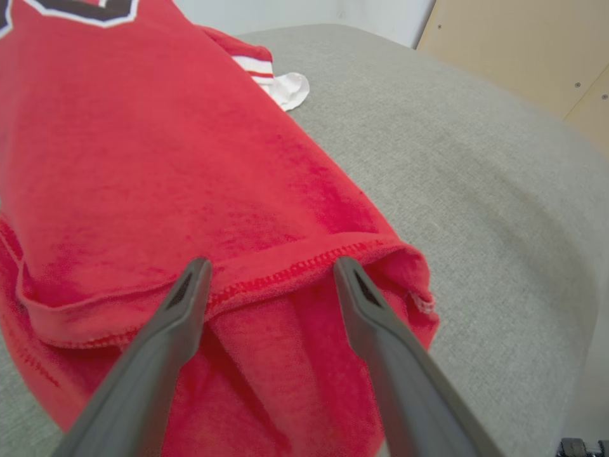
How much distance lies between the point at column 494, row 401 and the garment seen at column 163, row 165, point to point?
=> approx 16.9cm
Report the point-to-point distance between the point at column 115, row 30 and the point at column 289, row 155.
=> They're about 9.2cm apart.
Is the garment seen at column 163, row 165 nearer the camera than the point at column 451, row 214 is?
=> Yep
